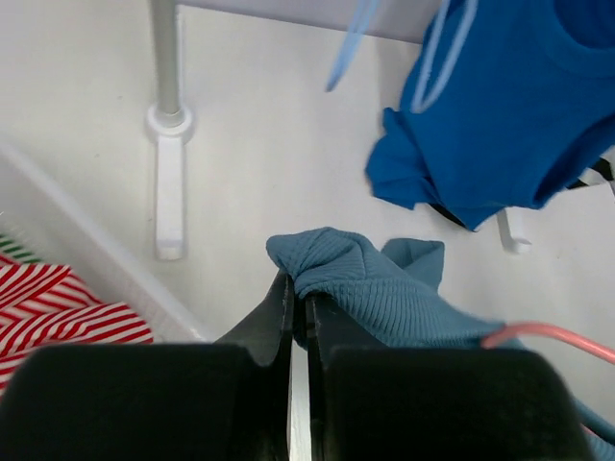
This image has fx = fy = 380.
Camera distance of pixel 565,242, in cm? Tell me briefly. Along the camera's viewing axis, pixel 565,242 is 60.8 centimetres out.
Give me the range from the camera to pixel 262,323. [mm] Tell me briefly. The range from the camera to pixel 262,323 is 92 millimetres.
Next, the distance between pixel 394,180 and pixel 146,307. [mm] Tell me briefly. Pixel 146,307 lies at a distance from pixel 394,180 of about 363 millimetres.
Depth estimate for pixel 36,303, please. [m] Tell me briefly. The camera is separated from pixel 36,303 by 0.311 metres.
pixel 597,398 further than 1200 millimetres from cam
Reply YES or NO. NO
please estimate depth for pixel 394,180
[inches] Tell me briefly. Relative to the camera, pixel 394,180 sits at a depth of 21.0 inches.
